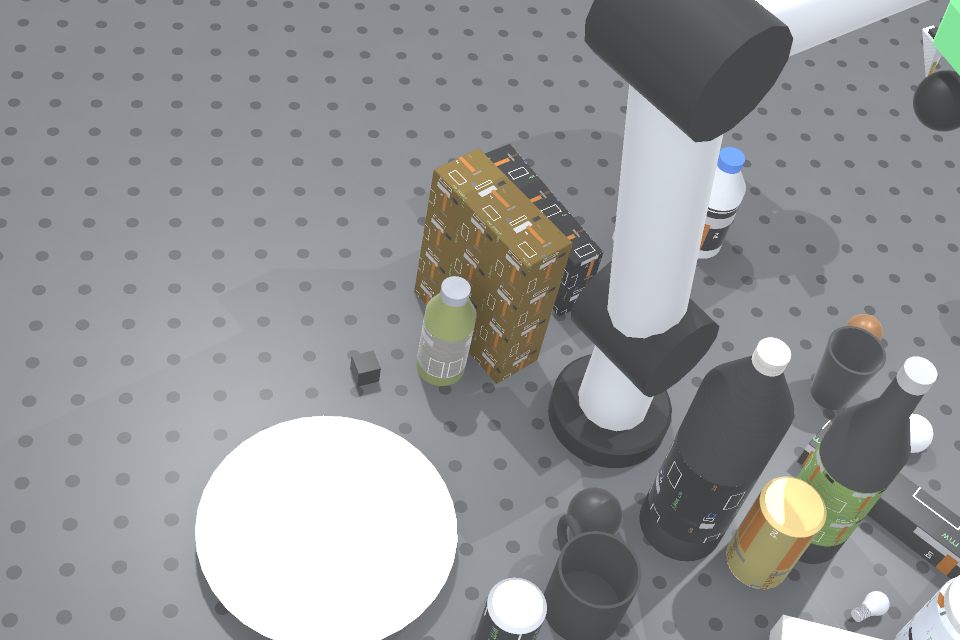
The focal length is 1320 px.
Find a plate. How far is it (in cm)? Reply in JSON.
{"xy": [326, 531], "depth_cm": 131.1}
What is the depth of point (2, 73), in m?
1.627
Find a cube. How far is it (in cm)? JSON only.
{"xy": [365, 368], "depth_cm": 140.9}
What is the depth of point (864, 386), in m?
1.459
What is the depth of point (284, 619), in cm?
123.9
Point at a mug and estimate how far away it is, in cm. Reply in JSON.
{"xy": [593, 580], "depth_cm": 131.9}
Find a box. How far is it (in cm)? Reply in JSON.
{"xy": [493, 260], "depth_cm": 133.5}
